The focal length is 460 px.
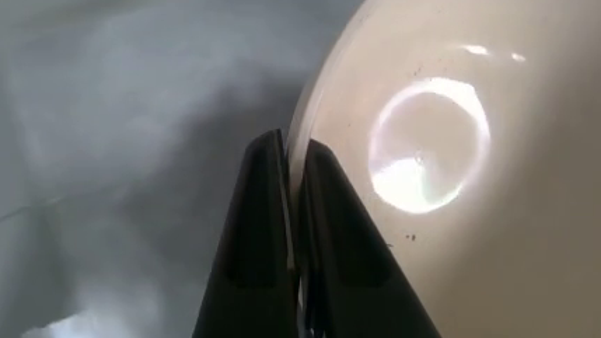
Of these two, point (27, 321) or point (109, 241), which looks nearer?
point (27, 321)

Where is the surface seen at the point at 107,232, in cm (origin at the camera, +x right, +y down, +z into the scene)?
(-29.0, 9.4, 66.3)

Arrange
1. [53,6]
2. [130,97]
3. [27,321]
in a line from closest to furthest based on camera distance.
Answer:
[53,6] < [27,321] < [130,97]

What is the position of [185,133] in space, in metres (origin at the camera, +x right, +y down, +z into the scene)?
(-0.171, -0.052, 0.668)

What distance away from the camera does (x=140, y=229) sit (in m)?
0.675

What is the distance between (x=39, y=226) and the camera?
625mm

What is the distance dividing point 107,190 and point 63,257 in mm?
121

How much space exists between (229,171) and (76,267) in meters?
0.272

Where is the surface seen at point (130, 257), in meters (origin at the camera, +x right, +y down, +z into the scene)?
(-0.260, 0.135, 0.679)

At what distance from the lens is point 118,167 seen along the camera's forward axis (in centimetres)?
65.2

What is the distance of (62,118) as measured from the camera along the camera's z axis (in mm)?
624

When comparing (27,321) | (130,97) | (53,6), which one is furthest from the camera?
(130,97)

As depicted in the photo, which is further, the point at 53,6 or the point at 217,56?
the point at 217,56

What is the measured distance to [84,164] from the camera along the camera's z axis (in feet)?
2.098

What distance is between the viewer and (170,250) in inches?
27.28

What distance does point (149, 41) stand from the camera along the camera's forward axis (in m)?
0.637

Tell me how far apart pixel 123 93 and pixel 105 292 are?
0.306m

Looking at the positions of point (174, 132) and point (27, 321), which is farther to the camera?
point (174, 132)

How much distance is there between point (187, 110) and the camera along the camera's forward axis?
26.11 inches

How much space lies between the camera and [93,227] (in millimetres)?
656

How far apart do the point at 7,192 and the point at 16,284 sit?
4.70 inches

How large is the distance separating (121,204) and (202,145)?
0.150 meters

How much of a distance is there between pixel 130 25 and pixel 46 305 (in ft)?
1.331
